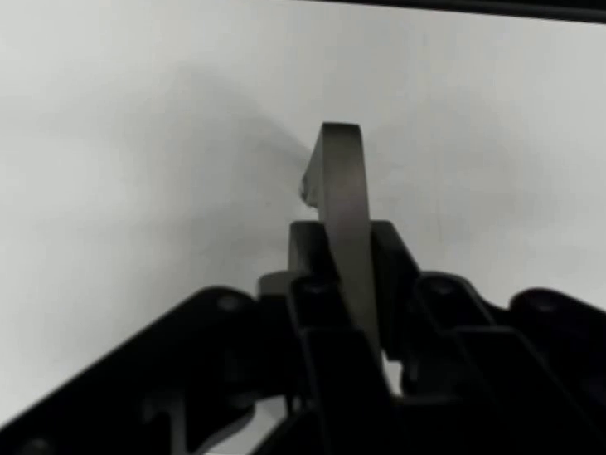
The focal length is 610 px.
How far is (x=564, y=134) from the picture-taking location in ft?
0.751

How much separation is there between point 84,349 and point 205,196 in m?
0.061

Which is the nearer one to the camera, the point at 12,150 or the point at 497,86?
the point at 12,150

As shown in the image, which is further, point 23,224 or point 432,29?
point 432,29

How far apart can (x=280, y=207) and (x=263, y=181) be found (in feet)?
0.037

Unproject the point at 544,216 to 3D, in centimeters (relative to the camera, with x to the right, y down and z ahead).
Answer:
(7.9, -0.4, 21.3)

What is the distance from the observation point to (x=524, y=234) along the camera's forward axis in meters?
0.208

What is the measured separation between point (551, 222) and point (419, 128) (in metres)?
0.053

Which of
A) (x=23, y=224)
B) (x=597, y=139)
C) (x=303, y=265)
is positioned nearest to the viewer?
(x=303, y=265)

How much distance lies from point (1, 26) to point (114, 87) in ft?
0.169

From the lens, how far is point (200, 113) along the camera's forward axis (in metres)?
0.209

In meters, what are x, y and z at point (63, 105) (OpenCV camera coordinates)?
(-0.083, -0.042, 0.202)

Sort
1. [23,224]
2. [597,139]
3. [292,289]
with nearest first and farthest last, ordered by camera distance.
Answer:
[292,289] < [23,224] < [597,139]

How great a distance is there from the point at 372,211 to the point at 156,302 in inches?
3.00

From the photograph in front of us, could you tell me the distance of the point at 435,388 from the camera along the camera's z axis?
12.1cm

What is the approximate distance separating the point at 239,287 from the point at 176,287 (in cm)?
1.9

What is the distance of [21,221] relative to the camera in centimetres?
18.2

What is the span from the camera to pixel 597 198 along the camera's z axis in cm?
21.9

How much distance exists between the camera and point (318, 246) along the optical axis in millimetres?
153

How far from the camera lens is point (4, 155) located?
0.190 meters

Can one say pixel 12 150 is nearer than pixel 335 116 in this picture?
Yes

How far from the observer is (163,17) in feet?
0.738

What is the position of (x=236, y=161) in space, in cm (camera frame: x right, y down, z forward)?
(-2.3, -2.2, 20.3)
